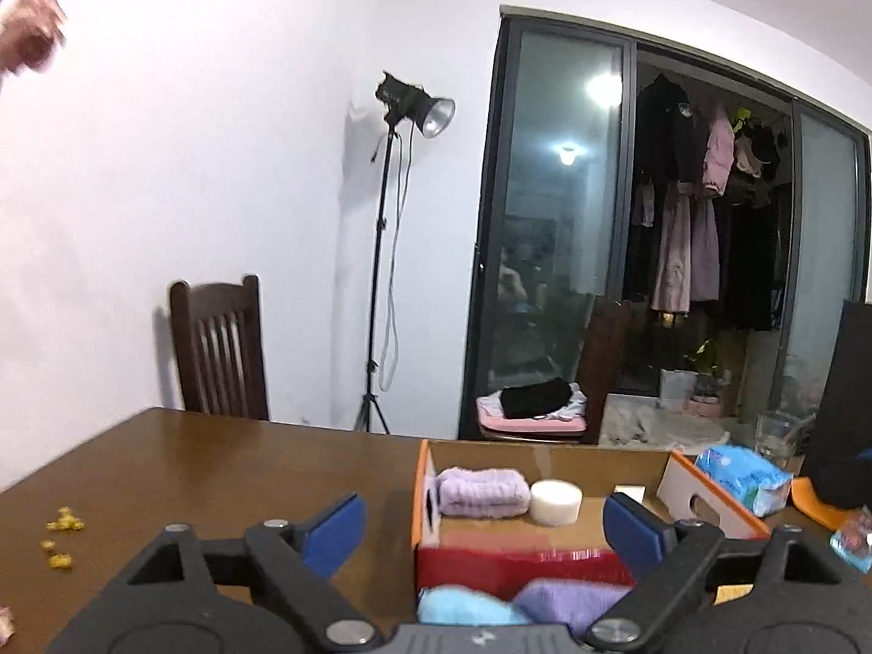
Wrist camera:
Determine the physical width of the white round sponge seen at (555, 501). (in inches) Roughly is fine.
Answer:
Just about 2 in.
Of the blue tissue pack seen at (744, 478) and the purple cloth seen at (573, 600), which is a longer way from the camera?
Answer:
The blue tissue pack lies farther out.
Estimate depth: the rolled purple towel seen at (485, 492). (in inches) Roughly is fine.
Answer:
It's roughly 19 in from the lens.
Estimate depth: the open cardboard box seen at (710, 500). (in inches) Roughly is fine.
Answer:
Roughly 18 in.
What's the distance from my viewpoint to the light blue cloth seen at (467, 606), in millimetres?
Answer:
Somewhere near 266 mm.
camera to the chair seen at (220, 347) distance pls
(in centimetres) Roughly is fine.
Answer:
Around 88 cm.
